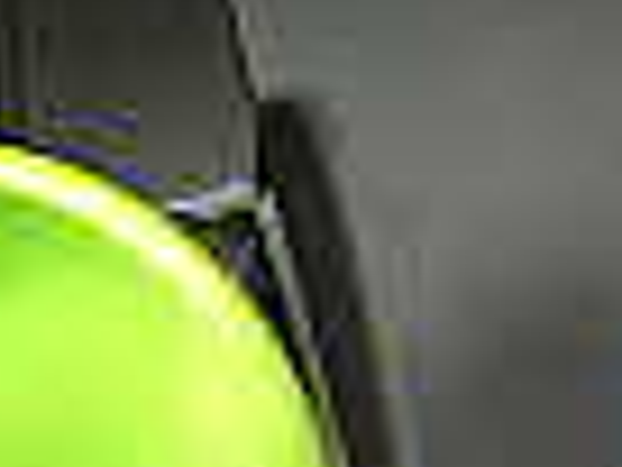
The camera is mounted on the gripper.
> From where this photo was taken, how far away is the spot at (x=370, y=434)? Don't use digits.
forty-five centimetres
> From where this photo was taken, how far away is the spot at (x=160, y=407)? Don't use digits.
fifteen centimetres
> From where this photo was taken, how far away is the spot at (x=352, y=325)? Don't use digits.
forty-five centimetres
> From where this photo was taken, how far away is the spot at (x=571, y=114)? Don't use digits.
forty-three centimetres
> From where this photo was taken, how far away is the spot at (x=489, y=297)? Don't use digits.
forty-four centimetres
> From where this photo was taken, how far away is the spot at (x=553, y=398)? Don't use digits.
forty-four centimetres
